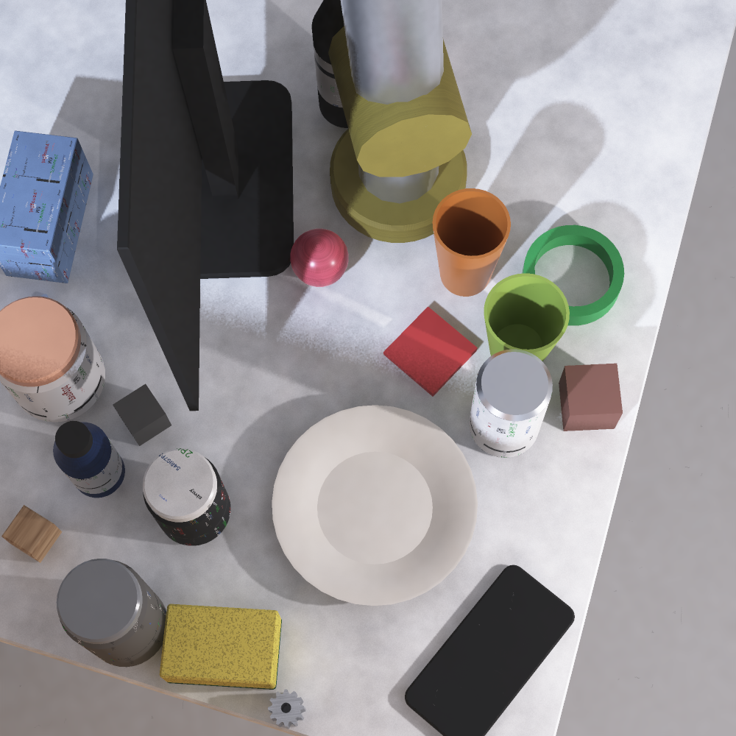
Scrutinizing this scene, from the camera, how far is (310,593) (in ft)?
4.047

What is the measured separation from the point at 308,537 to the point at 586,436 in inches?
11.02

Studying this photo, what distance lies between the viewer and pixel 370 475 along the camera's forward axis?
4.154 ft

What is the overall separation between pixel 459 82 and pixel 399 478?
0.432 meters

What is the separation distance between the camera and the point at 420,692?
1194mm

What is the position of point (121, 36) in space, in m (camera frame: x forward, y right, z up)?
(1.439, -0.261, 0.352)

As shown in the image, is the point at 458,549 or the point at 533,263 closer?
the point at 458,549

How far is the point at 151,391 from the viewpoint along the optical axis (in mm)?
1302

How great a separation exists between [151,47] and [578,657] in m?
1.378

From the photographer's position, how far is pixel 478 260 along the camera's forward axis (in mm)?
1228

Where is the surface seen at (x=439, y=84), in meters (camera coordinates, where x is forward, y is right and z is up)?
(1.165, 0.062, 0.244)

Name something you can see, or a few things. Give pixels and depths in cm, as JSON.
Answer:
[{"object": "block", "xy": [590, 397], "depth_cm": 124.2}, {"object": "box", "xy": [42, 205], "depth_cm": 128.7}]

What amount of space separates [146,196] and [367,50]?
0.241 metres

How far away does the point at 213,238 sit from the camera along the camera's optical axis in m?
1.345

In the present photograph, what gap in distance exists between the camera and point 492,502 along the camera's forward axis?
1260 mm

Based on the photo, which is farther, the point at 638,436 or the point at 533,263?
the point at 638,436

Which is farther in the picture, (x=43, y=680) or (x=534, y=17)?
(x=43, y=680)

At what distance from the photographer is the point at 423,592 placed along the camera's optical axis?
3.976 feet
